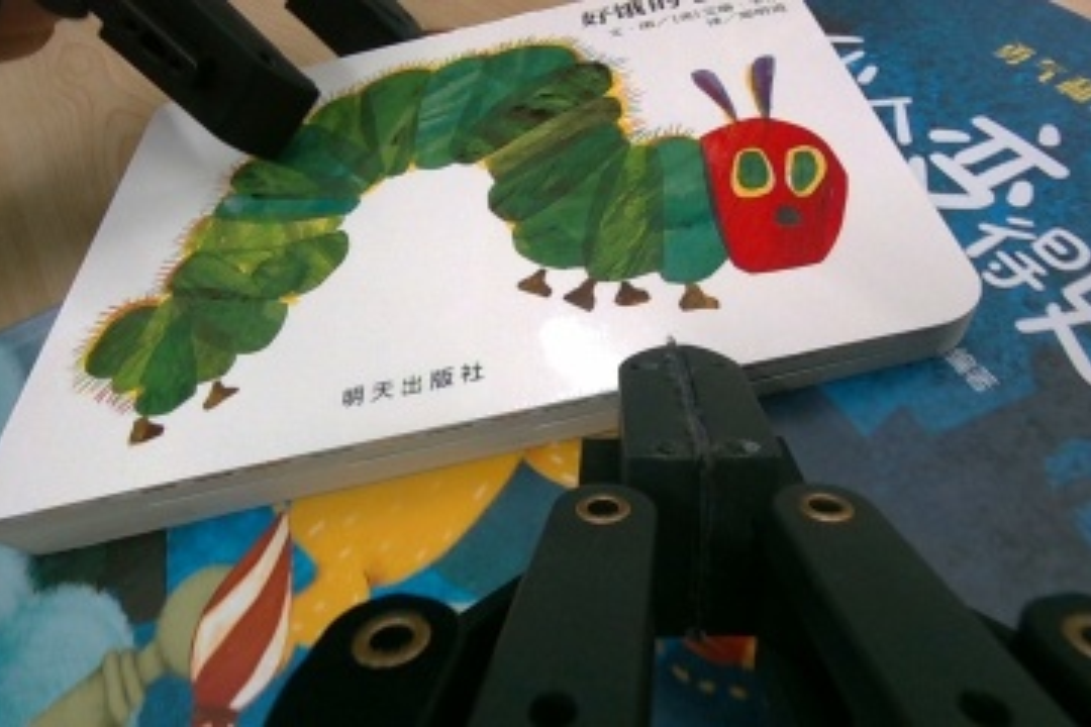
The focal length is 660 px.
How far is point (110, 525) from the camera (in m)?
0.111
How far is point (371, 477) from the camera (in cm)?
11.3
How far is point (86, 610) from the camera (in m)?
0.117
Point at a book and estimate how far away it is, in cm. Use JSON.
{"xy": [316, 340], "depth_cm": 11.0}
